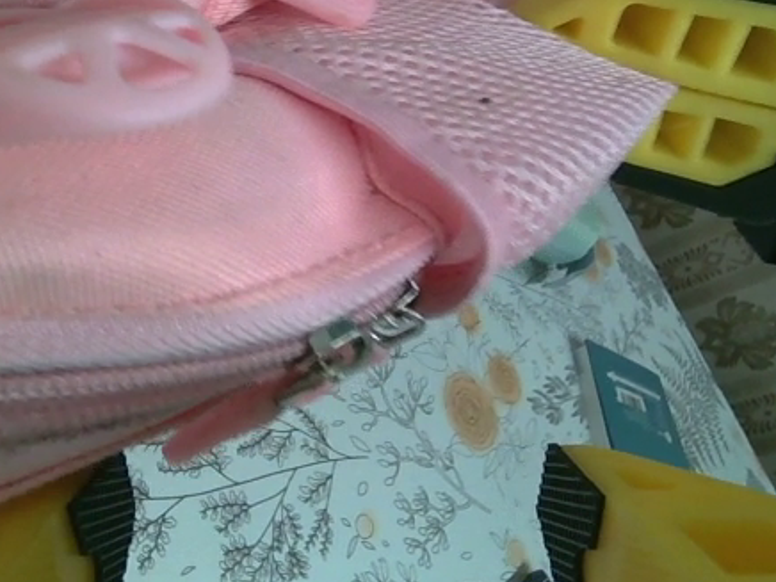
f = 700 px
The vertical direction in the picture that takes the bag at (146, 223) to the dark blue book at (629, 415) is down.
Best lateral move for the gripper to line up with the bag at (146, 223): left.
Which way the dark blue book at (629, 415) moves to reach the bag at (146, 223), left or right in the image: left.
the dark blue book at (629, 415) is the destination; in depth from the camera, the bag at (146, 223) goes farther
